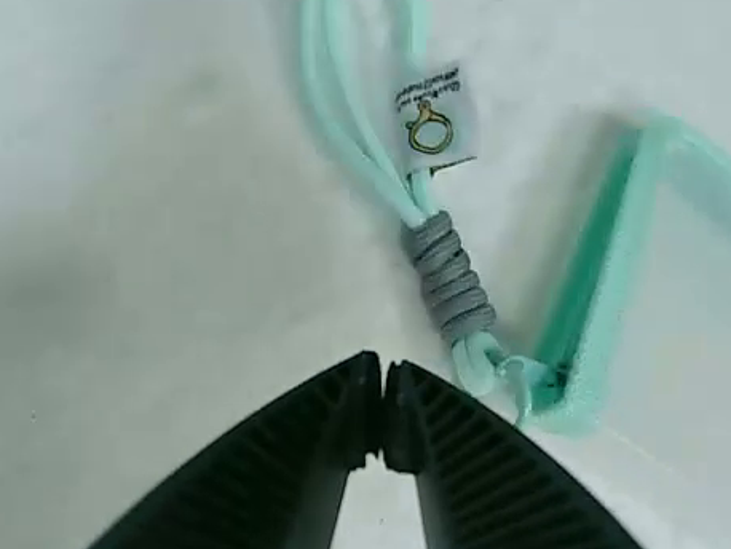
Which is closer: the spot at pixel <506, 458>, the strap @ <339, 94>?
Of the spot at pixel <506, 458> and the strap @ <339, 94>, nearest the camera position is the spot at pixel <506, 458>.
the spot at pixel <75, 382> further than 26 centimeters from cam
Nope
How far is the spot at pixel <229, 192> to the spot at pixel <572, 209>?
The spot at pixel <229, 192> and the spot at pixel <572, 209> are 11.2 centimeters apart.
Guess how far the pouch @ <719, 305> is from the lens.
From the lens, the pouch @ <719, 305> is about 24.9 centimeters away.
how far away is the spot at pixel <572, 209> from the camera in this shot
By my estimate, the spot at pixel <572, 209> is 23.3 centimeters from the camera.
